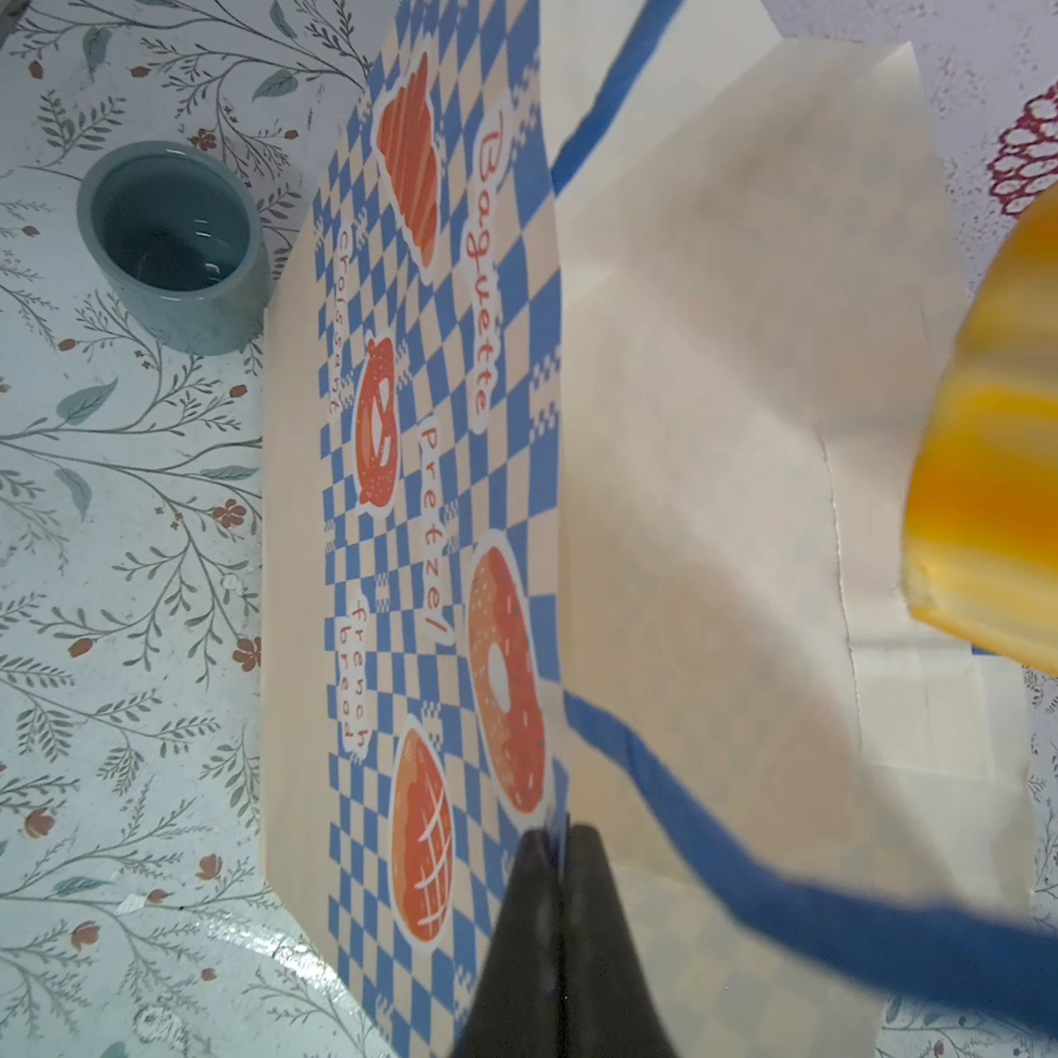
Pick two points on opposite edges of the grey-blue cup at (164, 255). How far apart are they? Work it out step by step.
True size ≈ 7.7 cm
Endpoints: (114, 289), (251, 199)
Apparent size = √((251 - 114)² + (289 - 199)²) = 164 px
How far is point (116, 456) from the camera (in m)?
0.330
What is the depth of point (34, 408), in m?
0.319
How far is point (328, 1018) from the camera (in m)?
0.333
